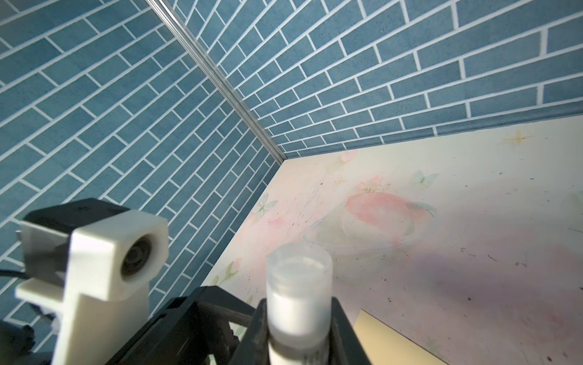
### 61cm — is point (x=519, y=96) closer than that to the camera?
Yes

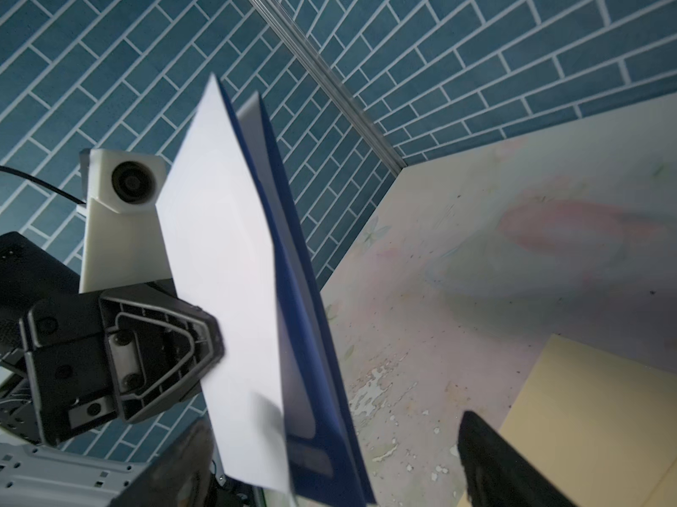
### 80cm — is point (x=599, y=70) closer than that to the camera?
Yes

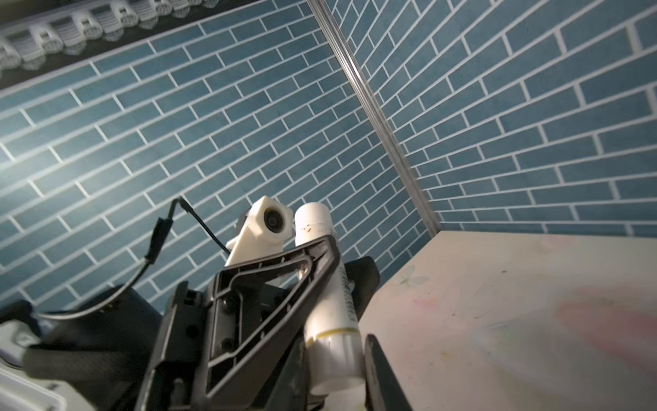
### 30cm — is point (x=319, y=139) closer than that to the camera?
No

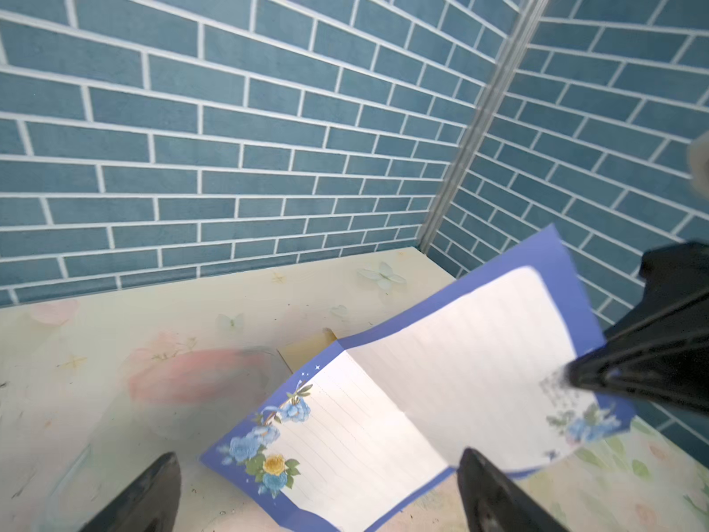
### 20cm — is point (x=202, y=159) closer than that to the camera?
No

